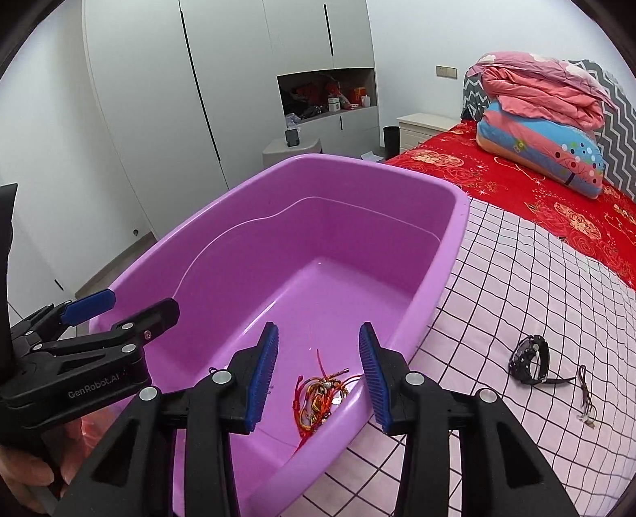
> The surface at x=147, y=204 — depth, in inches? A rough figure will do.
Close to 43 inches.
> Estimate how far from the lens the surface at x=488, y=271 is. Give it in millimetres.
The camera is 368 millimetres from the surface at x=488, y=271.
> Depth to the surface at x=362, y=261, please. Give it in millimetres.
Looks like 384 millimetres.
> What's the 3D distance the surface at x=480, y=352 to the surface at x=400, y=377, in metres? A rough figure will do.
roughly 0.28 metres
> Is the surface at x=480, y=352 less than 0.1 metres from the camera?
no
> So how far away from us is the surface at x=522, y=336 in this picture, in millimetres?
Estimated at 271 millimetres.
